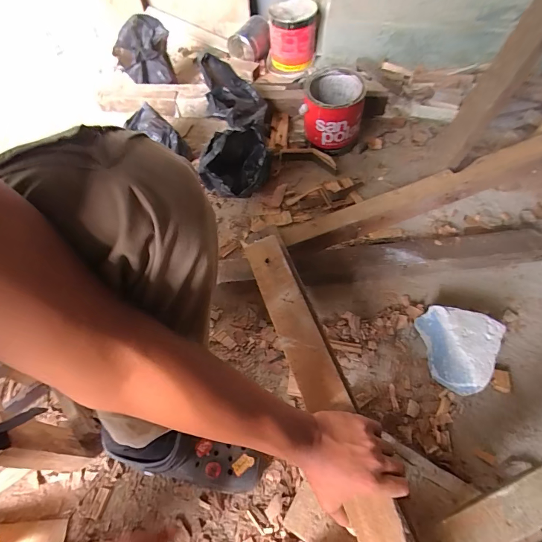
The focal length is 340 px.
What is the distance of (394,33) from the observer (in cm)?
109.9

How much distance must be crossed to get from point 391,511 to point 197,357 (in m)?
0.293

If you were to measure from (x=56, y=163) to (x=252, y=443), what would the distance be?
0.952ft

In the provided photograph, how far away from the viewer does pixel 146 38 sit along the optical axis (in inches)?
38.35

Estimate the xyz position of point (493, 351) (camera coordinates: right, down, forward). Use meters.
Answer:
(0.370, 0.134, 0.559)

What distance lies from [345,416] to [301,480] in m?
0.187

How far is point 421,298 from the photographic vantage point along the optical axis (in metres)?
0.699

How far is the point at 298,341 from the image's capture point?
1.584ft

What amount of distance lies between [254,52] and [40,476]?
50.24 inches

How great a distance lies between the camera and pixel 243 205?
85.1 cm

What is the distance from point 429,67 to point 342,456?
1.218m

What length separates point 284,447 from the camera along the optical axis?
0.349 metres

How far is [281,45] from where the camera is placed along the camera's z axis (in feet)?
3.767

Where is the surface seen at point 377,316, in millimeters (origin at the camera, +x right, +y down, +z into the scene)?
(208, 88, 662)

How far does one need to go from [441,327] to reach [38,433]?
2.107ft

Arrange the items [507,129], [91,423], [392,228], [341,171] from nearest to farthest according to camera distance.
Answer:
1. [91,423]
2. [392,228]
3. [341,171]
4. [507,129]

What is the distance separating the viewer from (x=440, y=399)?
0.579 meters

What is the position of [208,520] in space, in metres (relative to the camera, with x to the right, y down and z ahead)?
(-0.095, 0.374, 0.507)

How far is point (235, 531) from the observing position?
0.499 m

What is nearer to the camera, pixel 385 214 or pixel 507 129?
pixel 385 214

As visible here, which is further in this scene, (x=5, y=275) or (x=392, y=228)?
(x=392, y=228)

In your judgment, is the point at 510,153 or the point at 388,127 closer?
the point at 510,153

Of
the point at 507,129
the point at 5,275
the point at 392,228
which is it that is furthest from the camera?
the point at 507,129
